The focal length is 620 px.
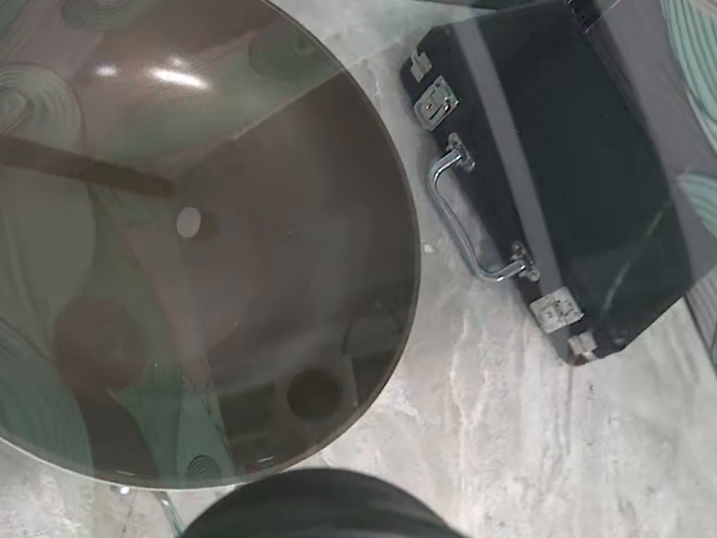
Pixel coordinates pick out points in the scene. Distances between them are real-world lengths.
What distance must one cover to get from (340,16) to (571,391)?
387 mm

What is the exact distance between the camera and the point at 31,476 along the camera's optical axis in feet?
1.086

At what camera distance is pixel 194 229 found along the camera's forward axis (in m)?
0.428

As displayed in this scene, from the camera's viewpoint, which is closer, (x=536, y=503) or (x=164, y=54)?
(x=164, y=54)

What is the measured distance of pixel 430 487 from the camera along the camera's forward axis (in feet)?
1.479

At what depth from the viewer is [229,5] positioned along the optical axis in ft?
1.377

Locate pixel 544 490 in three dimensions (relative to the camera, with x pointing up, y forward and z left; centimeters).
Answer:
(-16.7, 50.1, -14.7)

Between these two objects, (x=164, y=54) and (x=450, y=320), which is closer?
(x=164, y=54)

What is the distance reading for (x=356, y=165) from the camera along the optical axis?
447 millimetres

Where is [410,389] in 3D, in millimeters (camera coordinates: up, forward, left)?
(-87, 475, -38)

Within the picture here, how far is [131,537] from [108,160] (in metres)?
0.222

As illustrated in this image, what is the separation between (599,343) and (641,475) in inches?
4.94

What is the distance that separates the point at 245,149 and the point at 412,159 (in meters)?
0.178

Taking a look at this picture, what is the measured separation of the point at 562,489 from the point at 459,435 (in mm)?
104

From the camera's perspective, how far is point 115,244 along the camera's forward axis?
39.9 cm

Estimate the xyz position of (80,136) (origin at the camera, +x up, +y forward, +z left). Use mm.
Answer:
(79, 395, 180)

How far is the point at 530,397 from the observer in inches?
20.86

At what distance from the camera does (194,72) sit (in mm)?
434

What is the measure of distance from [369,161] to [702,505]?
1.423 ft

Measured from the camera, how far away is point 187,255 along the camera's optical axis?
42.0 centimetres
